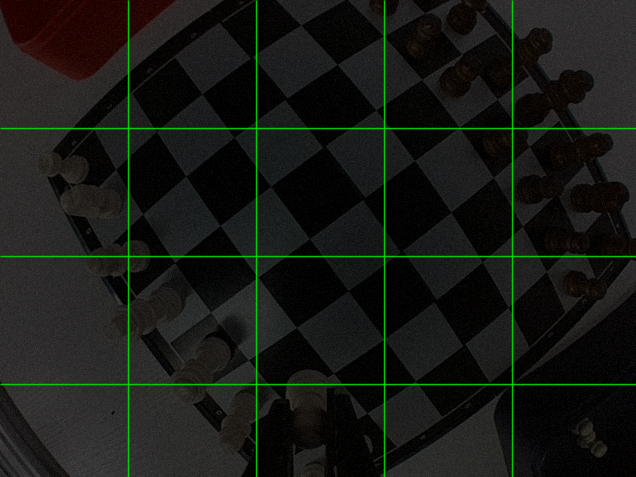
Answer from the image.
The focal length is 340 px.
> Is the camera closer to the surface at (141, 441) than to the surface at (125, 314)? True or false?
False.
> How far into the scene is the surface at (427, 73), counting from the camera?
6.2 in.
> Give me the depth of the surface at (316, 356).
6.6 in.
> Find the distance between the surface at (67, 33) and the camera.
5.3 in.
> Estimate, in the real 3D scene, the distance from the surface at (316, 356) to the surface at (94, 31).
8.9 in.
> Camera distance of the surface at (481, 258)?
6.4 in.
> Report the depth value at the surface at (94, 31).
5.9 in.
